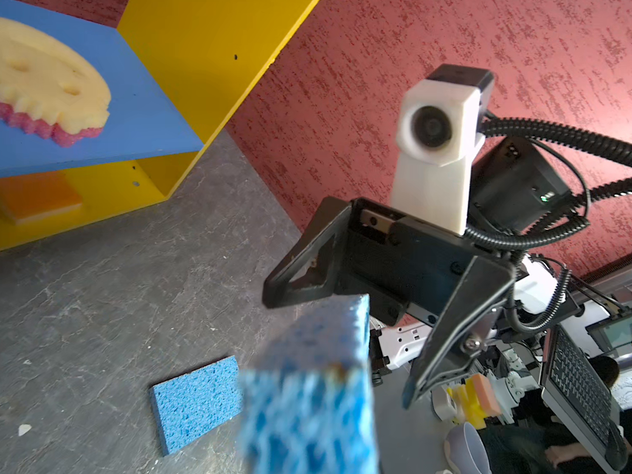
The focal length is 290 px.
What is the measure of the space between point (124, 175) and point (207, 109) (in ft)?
0.592

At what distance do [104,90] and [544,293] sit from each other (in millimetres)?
571

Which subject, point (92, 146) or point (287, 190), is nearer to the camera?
point (92, 146)

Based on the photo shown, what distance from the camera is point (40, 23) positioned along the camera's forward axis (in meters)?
0.365

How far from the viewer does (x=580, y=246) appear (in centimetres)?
61.5

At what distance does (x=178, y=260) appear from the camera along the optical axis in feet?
1.637

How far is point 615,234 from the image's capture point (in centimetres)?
58.3

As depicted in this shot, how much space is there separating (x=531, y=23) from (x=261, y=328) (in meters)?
0.763

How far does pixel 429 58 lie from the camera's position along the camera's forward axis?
620 millimetres

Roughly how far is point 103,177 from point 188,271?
181 mm

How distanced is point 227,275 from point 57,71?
1.133ft

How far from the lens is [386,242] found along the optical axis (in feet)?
0.600

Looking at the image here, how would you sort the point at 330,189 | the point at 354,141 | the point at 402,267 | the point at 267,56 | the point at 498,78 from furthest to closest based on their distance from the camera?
the point at 330,189 > the point at 354,141 > the point at 498,78 > the point at 267,56 > the point at 402,267

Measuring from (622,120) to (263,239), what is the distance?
0.780 meters

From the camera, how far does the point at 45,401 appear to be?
313 mm

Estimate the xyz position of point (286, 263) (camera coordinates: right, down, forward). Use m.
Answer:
(-0.014, 0.013, 0.150)

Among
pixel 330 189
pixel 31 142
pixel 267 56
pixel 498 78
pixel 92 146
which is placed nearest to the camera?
pixel 31 142

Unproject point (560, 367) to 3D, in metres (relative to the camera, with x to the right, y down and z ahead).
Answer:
(0.548, 0.272, 0.591)

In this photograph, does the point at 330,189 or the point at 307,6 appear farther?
the point at 330,189

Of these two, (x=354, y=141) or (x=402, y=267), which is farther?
(x=354, y=141)

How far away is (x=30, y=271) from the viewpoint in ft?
1.180

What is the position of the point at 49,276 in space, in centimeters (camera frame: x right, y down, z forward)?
(-31.7, 4.4, 36.9)

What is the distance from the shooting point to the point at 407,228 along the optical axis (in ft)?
0.559
